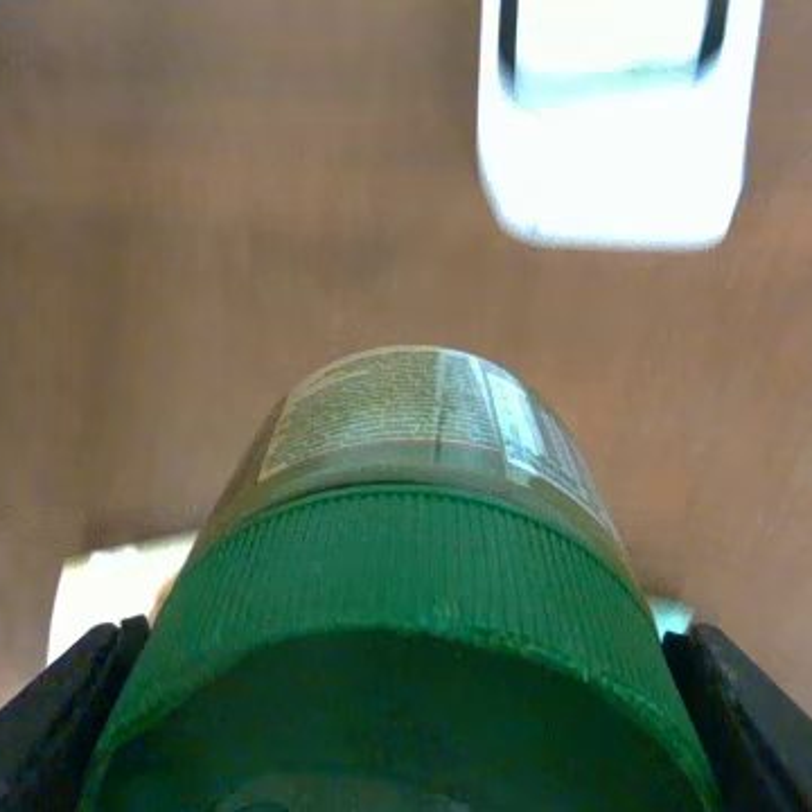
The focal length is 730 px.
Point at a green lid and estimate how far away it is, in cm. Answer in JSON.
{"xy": [404, 652], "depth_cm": 6.8}
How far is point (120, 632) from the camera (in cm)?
8.9
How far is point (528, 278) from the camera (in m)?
0.32
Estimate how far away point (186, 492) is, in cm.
38.1
